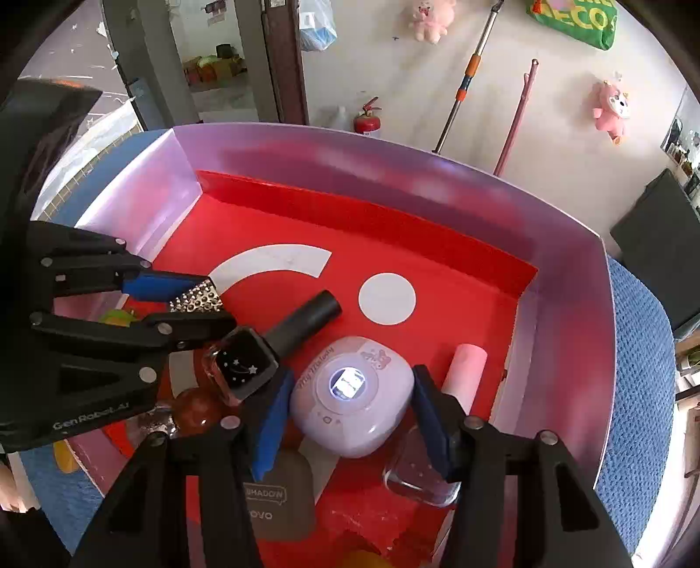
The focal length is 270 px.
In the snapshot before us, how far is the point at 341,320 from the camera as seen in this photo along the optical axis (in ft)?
0.487

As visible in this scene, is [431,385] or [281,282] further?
[281,282]

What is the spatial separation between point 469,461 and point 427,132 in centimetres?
132.4

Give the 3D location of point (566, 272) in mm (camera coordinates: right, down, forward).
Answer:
(117, -17, 110)

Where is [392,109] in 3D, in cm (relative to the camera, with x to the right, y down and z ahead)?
(19.4, -90.1, 99.7)

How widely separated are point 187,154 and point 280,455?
0.796ft

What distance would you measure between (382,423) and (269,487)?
0.198 feet

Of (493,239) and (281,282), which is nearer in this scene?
(493,239)

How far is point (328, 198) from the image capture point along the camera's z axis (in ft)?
0.500

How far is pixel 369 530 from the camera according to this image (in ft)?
0.320

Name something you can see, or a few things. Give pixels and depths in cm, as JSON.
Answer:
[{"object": "pink tube", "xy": [466, 372], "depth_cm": 11.4}, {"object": "round purple case", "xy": [350, 393], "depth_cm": 9.9}]

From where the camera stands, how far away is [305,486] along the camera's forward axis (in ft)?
0.322

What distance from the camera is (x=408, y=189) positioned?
13.2 cm

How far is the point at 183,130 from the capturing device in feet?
0.503

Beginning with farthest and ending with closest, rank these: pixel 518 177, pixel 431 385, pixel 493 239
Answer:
1. pixel 518 177
2. pixel 493 239
3. pixel 431 385

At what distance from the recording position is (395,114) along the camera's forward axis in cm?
101.6

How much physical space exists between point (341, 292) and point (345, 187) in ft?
0.204

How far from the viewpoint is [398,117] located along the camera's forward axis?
1026mm
